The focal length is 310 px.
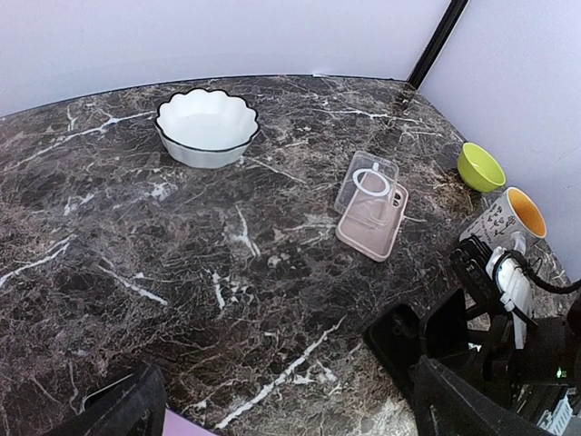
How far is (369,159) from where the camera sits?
0.475 metres

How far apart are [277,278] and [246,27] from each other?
1.478ft

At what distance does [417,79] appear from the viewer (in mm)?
804

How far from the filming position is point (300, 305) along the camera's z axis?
316 mm

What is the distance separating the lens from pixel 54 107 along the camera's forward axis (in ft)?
1.280

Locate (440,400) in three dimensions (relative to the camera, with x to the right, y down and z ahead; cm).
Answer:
(4.5, 5.2, 7.1)

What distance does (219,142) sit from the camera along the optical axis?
0.416 m

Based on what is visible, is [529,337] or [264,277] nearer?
[529,337]

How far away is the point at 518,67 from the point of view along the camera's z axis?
54.4 cm

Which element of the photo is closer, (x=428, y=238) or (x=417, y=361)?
(x=417, y=361)

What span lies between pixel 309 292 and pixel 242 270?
0.245 ft

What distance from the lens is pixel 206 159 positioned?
366 millimetres

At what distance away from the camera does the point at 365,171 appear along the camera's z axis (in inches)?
17.52

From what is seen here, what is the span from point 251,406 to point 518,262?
0.828 feet

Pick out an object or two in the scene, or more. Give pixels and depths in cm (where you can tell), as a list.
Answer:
- green bowl (480, 167)
- mug (508, 218): 33.4 cm
- pink case (372, 222): 39.4 cm
- white scalloped bowl (205, 125): 43.0 cm
- clear case (368, 182)

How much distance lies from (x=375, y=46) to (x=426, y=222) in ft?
1.586

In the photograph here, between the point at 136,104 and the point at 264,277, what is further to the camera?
the point at 136,104

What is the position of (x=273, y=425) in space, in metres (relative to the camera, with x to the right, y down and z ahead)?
(-0.008, 0.184, 0.238)
